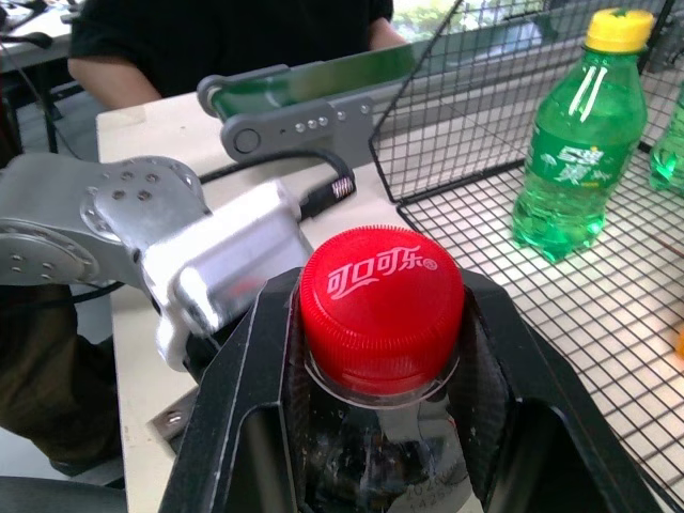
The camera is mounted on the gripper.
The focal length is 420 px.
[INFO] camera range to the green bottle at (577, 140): 245 millimeters
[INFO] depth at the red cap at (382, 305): 71 millimeters
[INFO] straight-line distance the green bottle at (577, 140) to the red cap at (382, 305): 232 millimeters
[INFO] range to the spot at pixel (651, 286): 286 millimeters
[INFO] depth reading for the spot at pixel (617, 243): 318 millimeters
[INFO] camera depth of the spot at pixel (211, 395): 61 millimeters
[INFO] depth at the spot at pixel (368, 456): 98 millimeters
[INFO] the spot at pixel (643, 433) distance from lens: 218 millimeters
